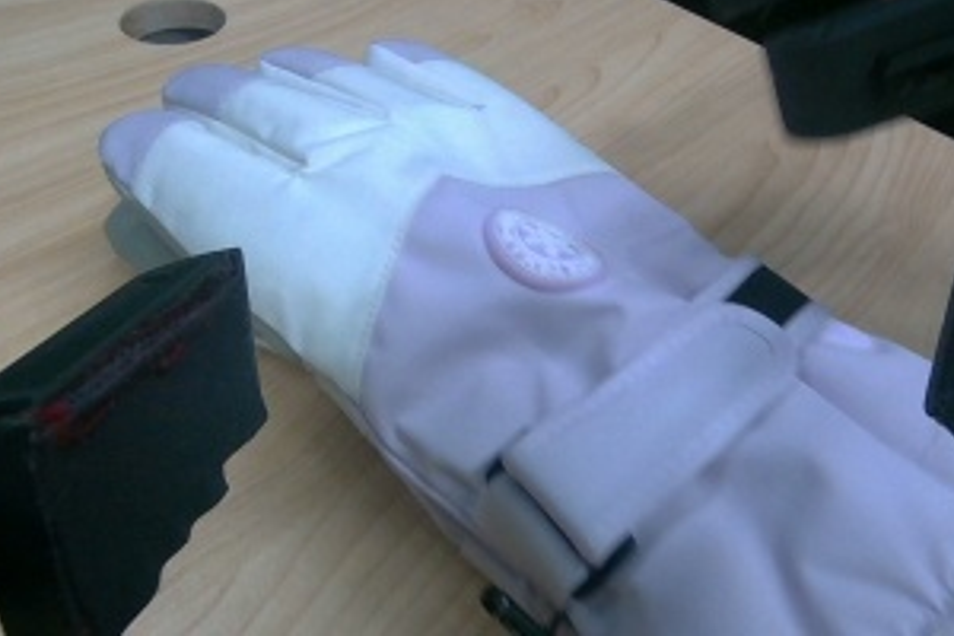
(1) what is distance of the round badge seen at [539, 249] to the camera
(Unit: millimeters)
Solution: Approximately 157 millimeters
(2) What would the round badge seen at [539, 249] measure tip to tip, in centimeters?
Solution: Approximately 2.6 centimeters
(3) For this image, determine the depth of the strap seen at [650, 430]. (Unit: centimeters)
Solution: Approximately 13.7 centimeters
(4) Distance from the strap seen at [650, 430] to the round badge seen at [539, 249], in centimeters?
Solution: Approximately 4.7 centimeters
